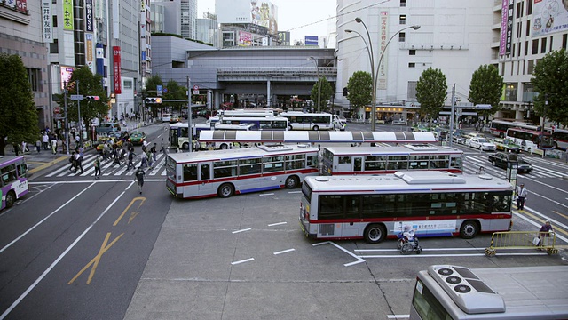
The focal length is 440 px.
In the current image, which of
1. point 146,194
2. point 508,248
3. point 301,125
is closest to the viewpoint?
point 508,248

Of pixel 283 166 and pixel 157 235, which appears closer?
pixel 157 235

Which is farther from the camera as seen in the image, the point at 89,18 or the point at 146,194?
the point at 89,18

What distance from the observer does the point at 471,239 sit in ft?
62.8

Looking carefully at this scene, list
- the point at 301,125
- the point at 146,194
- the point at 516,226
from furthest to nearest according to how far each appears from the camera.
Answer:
1. the point at 301,125
2. the point at 146,194
3. the point at 516,226

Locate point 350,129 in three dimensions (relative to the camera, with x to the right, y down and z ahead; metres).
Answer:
(10.18, -4.71, 68.31)

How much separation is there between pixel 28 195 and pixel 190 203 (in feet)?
34.3

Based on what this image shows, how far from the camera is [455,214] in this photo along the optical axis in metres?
18.7

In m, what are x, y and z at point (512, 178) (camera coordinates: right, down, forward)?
(12.96, 1.03, 25.16)

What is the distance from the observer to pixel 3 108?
32969mm

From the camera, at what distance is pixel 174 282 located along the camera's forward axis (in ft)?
47.4

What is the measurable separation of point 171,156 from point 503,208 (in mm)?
17240

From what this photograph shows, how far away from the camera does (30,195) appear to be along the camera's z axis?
88.1 feet

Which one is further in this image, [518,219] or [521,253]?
[518,219]

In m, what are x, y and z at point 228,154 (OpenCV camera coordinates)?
(-3.25, -0.34, 26.03)

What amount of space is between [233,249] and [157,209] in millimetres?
7635

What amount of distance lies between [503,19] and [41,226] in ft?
257

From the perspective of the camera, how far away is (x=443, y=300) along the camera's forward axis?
8.62 meters

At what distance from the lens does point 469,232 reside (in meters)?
19.1

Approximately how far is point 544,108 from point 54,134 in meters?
54.4

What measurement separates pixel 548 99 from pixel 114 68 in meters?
65.2

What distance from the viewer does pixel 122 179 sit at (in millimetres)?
31547

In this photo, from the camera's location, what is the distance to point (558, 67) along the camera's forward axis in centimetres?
5084
